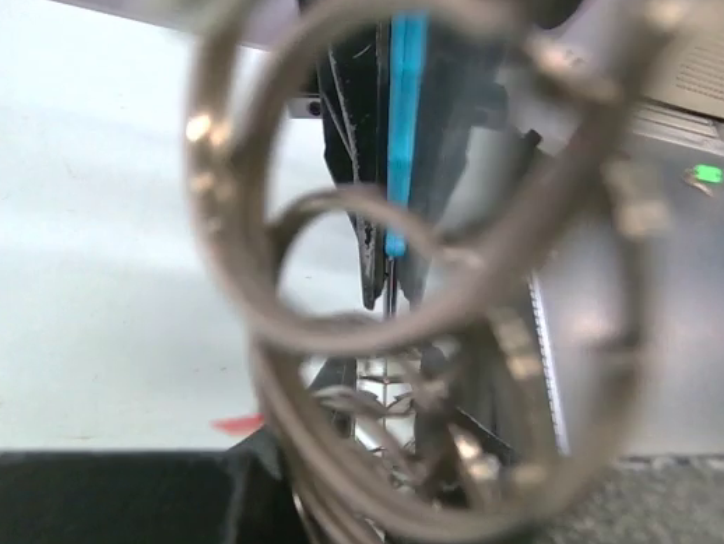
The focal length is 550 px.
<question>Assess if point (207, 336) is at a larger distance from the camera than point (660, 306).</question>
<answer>no</answer>
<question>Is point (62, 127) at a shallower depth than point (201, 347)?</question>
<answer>no</answer>
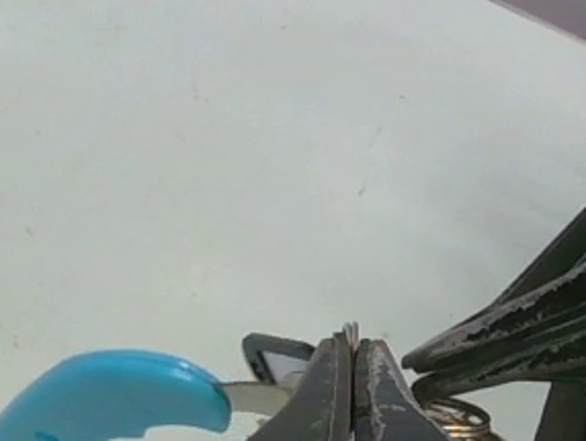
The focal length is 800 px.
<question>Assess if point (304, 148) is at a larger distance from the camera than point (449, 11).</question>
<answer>no</answer>
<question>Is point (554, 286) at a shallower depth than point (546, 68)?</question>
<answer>yes</answer>
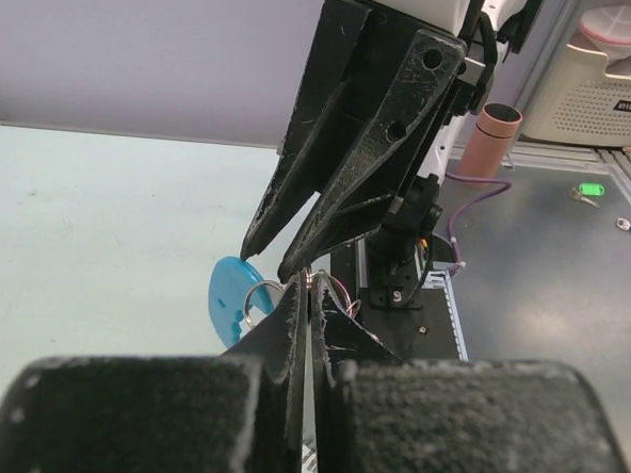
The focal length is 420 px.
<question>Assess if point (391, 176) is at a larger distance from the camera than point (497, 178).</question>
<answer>no</answer>
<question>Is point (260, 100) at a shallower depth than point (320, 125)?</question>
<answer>no</answer>
